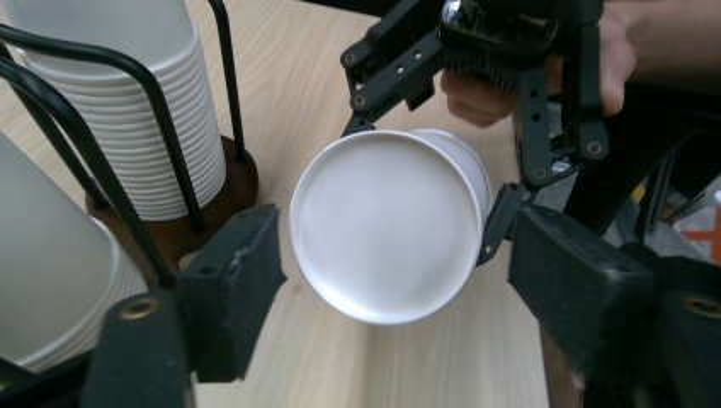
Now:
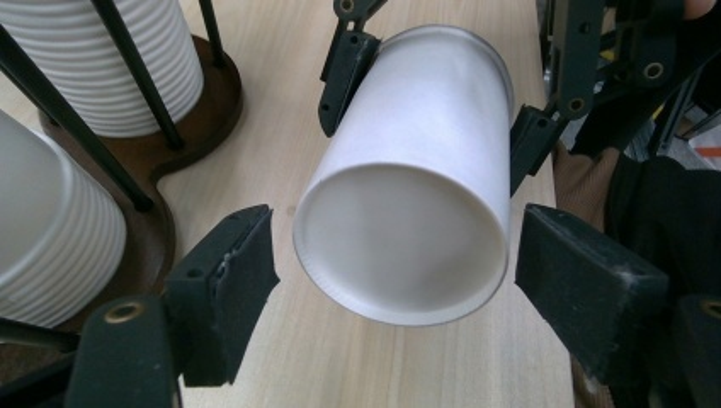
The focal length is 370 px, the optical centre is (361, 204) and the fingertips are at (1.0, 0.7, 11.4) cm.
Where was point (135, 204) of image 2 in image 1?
[160, 280]
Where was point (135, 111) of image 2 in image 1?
[169, 199]
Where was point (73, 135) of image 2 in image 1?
[124, 219]
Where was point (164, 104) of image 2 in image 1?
[195, 195]
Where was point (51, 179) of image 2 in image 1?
[104, 259]
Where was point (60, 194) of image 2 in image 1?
[109, 272]
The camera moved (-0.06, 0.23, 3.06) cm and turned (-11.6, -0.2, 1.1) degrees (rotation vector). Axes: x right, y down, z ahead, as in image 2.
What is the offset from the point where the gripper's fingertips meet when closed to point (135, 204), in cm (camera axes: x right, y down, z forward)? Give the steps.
Same point in image 1: (160, 280)
Lens distortion: small
Corrected for the turn = (160, 280) rotated by (11.6, 0.2, -1.1) degrees = (167, 208)
Disparity in x = 167 - 135 = 32 px
Pixels from centre = 167 - 361 = -194 px
Depth = (focal length · move right - pixels from centre · move ahead) / disparity = (370 · (-0.06) - (-194) · 3.06) / 32 = (-22.2 - (-593.64)) / 32 = 571.44 / 32 = 17.9 cm
Right of the camera = (x - centre x) · depth / focal length = (135 - 361) · 17.9 / 370 = -10.9 cm
Down from the camera = (y - centre y) · depth / focal length = (204 - 204) · 17.9 / 370 = 0.0 cm
From the fingertips = (right, down, depth) - fingertips = (-10.9, 0.0, 17.9) - (1.0, 0.7, 11.4) = (-11.9, -0.7, 6.5) cm
Between the fingers? no
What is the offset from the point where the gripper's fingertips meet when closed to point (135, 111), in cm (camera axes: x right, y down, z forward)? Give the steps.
Same point in image 1: (169, 199)
Lens distortion: small
Corrected for the turn = (169, 199) rotated by (11.6, 0.2, -1.1) degrees = (166, 127)
Disparity in x = 166 - 135 = 31 px
Pixels from centre = 166 - 361 = -195 px
Depth = (focal length · move right - pixels from centre · move ahead) / disparity = (370 · (-0.06) - (-195) · 3.06) / 31 = (-22.2 - (-596.7)) / 31 = 574.5 / 31 = 18.5 cm
Right of the camera = (x - centre x) · depth / focal length = (135 - 361) · 18.5 / 370 = -11.3 cm
Down from the camera = (y - centre y) · depth / focal length = (111 - 204) · 18.5 / 370 = -4.7 cm
From the fingertips = (right, down, depth) - fingertips = (-11.3, -4.7, 18.5) - (1.0, 0.7, 11.4) = (-12.3, -5.4, 7.1) cm
Between the fingers? no
